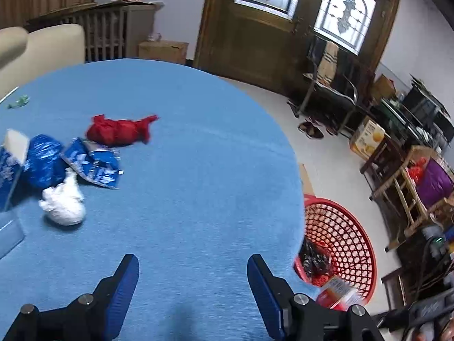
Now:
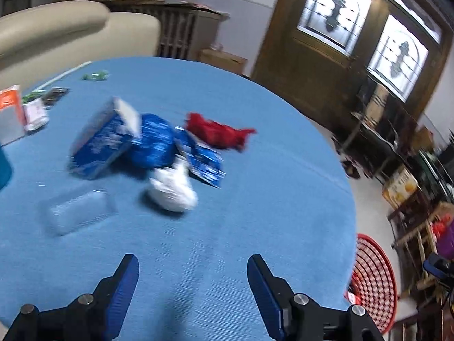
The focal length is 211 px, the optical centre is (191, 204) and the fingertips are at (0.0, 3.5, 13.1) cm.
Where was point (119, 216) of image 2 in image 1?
[29, 240]
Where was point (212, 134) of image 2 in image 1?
[109, 134]
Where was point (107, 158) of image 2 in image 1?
[10, 189]
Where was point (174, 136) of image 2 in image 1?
[61, 150]
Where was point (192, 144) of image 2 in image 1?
[87, 151]
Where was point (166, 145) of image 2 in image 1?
[53, 162]
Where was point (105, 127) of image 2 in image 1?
out of view
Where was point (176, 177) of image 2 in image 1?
[66, 191]
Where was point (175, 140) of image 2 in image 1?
[61, 155]
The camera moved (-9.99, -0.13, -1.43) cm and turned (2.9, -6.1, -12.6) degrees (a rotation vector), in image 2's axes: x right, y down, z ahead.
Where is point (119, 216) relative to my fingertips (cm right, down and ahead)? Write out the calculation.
Same point in image 1: (29, 240)
Lens distortion: too large to triangulate
Estimated depth ≈ 22.9 cm
Right of the camera ≈ -8.1 cm
Down from the camera ≈ 1.4 cm
From the fingertips = (right, down, depth) − fingertips = (-8.1, 1.4, 22.9) − (0.0, 3.5, 13.1) = (-8.1, -2.1, 9.8) cm
If I closed now, would that point be between the fingertips? no
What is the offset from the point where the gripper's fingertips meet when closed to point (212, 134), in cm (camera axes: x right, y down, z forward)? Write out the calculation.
Same point in image 1: (109, 134)
Lens distortion: too large to triangulate
Estimated depth ≈ 31.7 cm
Right of the camera ≈ 3.4 cm
Down from the camera ≈ -10.9 cm
From the fingertips = (right, down, depth) − fingertips = (3.4, -10.9, 31.7) − (0.0, 3.5, 13.1) = (3.4, -14.4, 18.6) cm
If I closed now, would that point be between the fingertips? no
